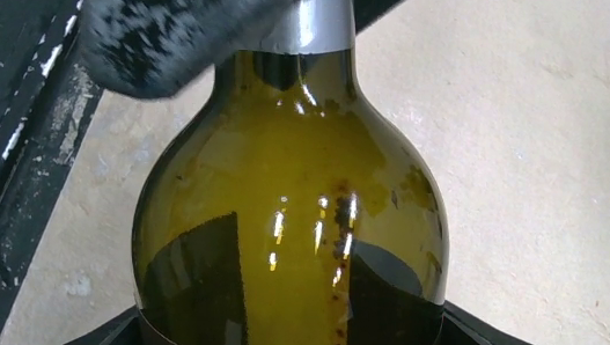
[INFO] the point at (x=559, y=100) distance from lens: 13 in
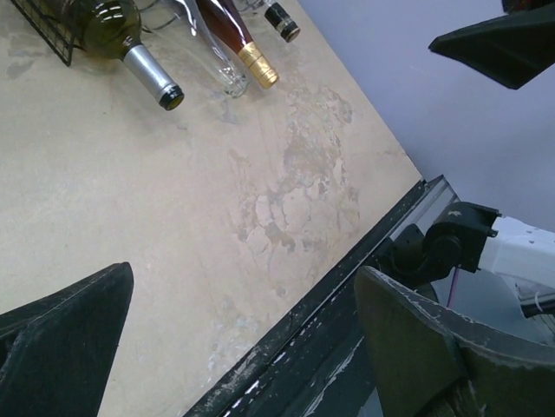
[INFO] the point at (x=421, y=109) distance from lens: 30 in
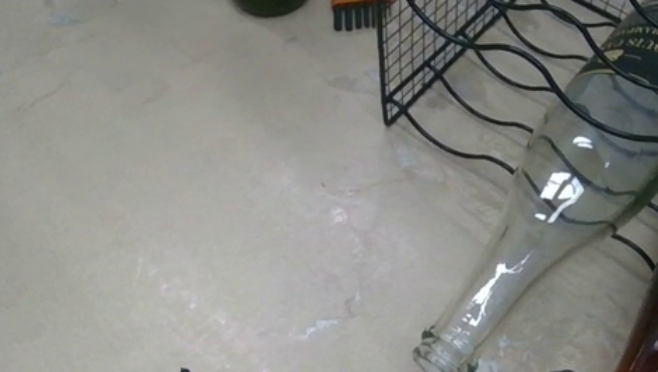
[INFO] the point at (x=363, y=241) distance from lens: 15 in
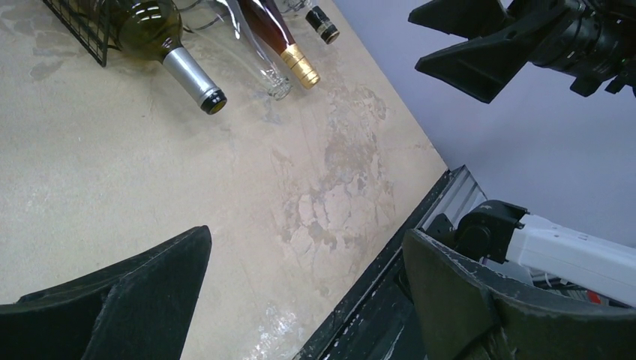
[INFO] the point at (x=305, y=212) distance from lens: 17 in
